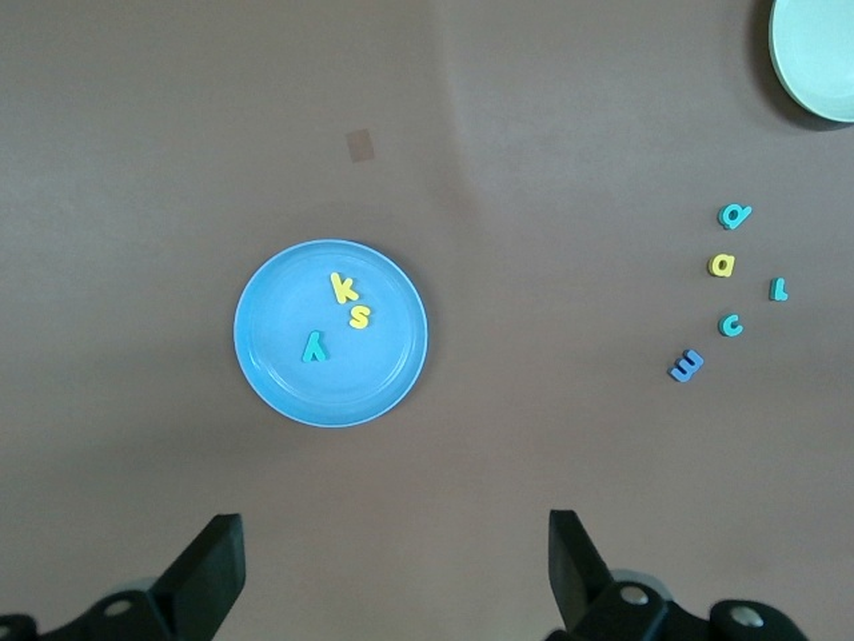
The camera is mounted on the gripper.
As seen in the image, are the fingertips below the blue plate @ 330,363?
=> Yes.
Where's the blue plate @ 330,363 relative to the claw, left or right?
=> From what I can see, left.
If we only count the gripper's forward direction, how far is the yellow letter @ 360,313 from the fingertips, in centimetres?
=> The yellow letter @ 360,313 is 38.9 cm ahead.
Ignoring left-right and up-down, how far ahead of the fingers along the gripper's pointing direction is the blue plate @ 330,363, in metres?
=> 0.393 m or so.
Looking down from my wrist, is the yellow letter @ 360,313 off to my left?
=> yes
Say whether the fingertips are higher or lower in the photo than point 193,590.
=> The fingertips are higher in the photo.
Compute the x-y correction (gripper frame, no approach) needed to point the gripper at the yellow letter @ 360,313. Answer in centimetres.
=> It's 6.5 cm left and 4.2 cm up in the gripper's frame.
